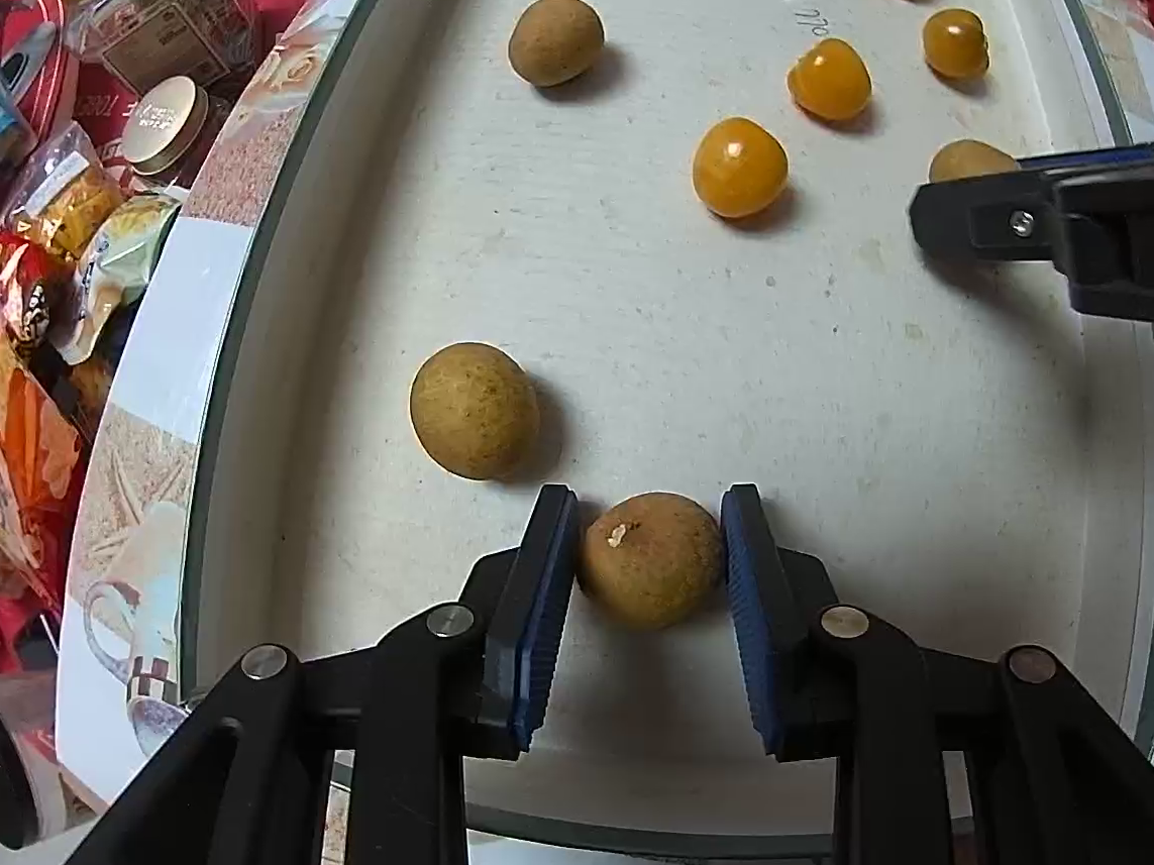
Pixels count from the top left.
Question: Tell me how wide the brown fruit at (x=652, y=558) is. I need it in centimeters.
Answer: 2.4cm

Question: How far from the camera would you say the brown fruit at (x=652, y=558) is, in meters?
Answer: 0.102m

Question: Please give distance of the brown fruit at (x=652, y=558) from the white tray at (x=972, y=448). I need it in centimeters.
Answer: 8.5cm

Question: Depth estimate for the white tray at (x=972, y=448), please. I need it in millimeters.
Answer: 135mm

